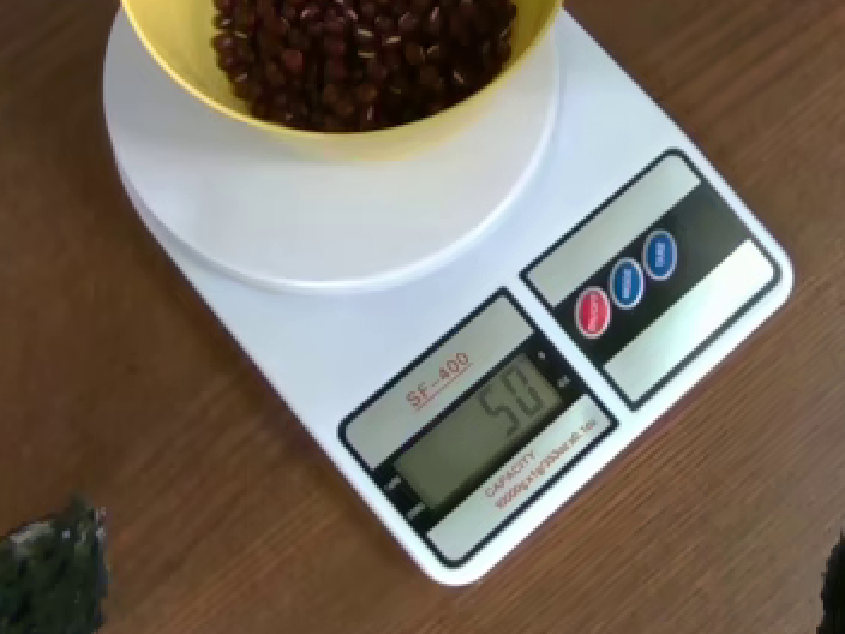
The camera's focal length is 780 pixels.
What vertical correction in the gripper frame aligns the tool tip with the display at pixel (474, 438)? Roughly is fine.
3 inches down
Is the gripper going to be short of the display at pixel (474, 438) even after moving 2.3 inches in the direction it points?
yes
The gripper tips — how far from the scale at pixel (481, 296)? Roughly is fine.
6 inches
